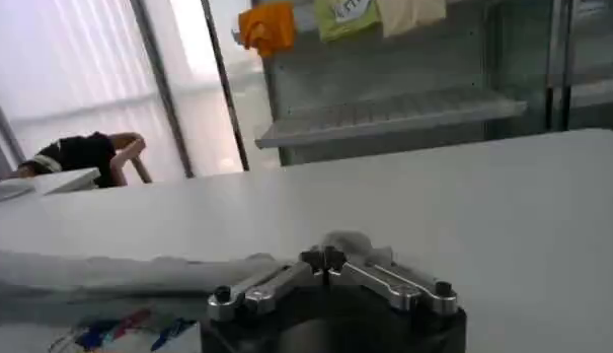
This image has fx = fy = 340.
<question>what depth is pixel (172, 30) at
(in centimetres) Return JSON.</question>
<answer>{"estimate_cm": 179}</answer>
<question>Does pixel (587, 20) sit beyond the 50 cm mark from the camera? Return JSON.</question>
<answer>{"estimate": true}</answer>
<question>What is the true 3D distance from pixel (463, 279) to pixel (172, 30)? (in centimetres) Return JSON.</question>
<answer>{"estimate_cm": 192}</answer>
<question>Please determine how far apart pixel (587, 20) and pixel (543, 151) are. (in centimetres) Return JSON.</question>
<answer>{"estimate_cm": 111}</answer>
<question>Please estimate how far pixel (520, 136) lies from pixel (317, 219). (in centimetres) Return JSON.</question>
<answer>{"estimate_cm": 103}</answer>
<question>distance from camera to pixel (520, 136)? (in centimetres) Return JSON.</question>
<answer>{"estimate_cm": 114}</answer>
<question>Which one is closer up, pixel (543, 151) or pixel (463, 279)? Return JSON.</question>
<answer>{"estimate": "pixel (463, 279)"}</answer>
